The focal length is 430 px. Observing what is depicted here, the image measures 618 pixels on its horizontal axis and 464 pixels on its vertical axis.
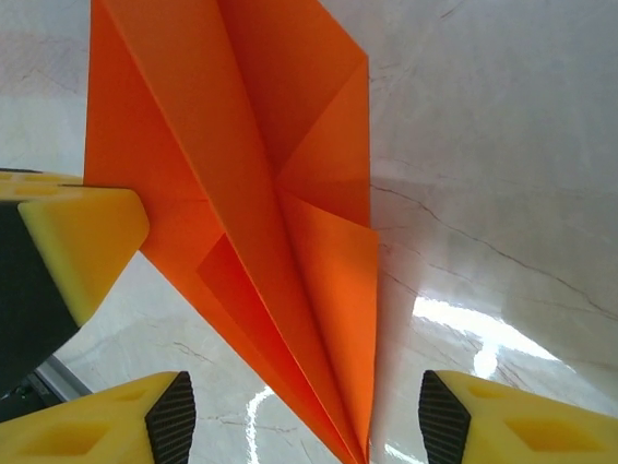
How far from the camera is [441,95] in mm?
106

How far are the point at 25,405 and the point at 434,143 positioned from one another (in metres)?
0.455

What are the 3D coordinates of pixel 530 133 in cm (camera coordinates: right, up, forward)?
(4.9, 2.2, 9.5)

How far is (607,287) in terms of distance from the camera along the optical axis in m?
0.092

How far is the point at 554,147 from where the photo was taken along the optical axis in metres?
0.093

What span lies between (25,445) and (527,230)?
0.104 m

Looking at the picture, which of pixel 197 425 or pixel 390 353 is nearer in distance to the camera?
pixel 390 353

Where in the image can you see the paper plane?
(251, 186)

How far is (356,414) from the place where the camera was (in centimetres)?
14.0

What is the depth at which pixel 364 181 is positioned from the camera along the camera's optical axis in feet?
0.409

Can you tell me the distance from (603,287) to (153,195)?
4.88 inches

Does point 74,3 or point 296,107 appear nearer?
point 296,107

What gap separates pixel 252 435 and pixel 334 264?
10.9cm

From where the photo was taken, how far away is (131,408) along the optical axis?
7.1cm

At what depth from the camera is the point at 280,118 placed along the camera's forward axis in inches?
5.26

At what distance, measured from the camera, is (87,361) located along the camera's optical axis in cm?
31.7

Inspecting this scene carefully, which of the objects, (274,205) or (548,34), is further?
(274,205)

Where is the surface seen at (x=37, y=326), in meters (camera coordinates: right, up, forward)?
(-0.067, -0.023, 0.103)
